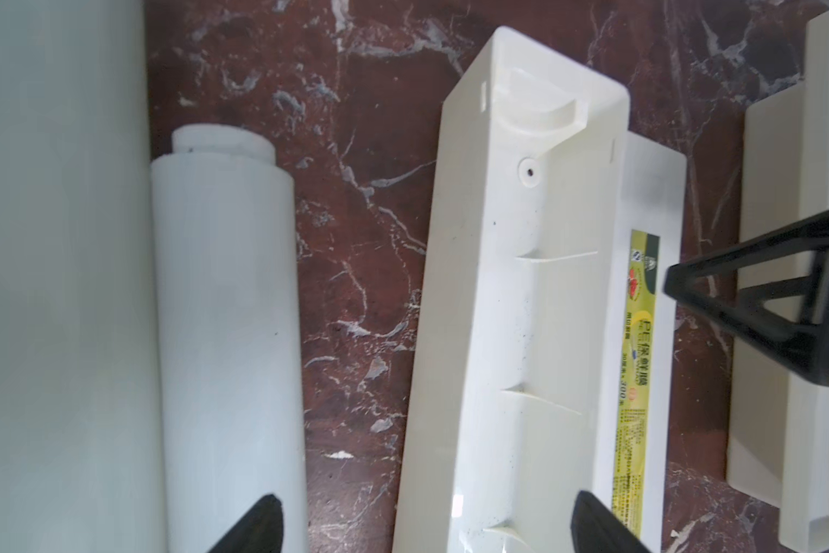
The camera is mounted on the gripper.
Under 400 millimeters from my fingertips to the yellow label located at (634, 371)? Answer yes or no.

Yes.

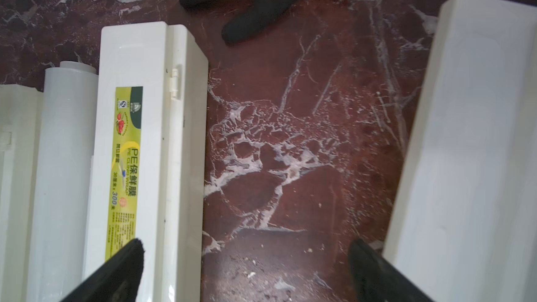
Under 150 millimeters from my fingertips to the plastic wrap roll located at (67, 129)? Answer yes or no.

No.

